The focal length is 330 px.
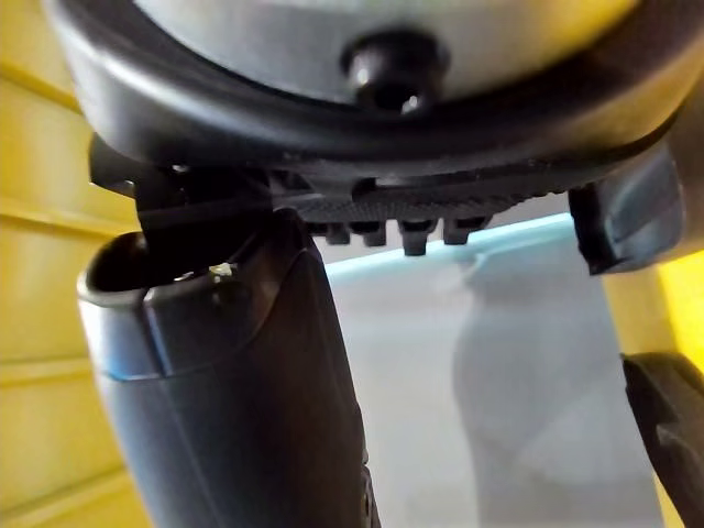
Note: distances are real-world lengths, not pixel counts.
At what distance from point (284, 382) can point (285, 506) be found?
0.03 m

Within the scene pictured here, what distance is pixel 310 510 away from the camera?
71 millimetres

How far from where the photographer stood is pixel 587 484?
5.93 inches

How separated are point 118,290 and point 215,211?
23 millimetres

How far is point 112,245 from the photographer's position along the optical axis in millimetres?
67

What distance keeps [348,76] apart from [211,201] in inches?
1.52

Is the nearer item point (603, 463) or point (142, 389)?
point (142, 389)

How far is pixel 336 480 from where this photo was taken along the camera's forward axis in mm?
76

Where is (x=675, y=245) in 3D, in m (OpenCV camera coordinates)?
(0.068, -0.005, 0.071)

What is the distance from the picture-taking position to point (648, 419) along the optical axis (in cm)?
10.2

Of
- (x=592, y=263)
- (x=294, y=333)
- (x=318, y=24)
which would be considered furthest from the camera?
(x=592, y=263)

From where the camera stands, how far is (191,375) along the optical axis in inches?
2.26

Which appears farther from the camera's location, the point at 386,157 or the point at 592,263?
the point at 592,263

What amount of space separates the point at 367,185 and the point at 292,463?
57mm

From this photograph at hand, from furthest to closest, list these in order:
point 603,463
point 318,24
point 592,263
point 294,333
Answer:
point 603,463 → point 592,263 → point 294,333 → point 318,24

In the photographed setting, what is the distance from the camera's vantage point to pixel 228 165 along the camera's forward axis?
2.44 inches

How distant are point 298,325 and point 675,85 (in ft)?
0.25

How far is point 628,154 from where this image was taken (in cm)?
6.5

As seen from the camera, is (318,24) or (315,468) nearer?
(318,24)

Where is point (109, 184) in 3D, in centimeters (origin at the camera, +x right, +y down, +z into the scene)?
(-5.2, -1.8, 6.8)

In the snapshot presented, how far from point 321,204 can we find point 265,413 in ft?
0.15

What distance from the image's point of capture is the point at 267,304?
6.2cm

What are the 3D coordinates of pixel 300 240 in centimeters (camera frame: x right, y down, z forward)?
(-1.3, -0.7, 7.6)
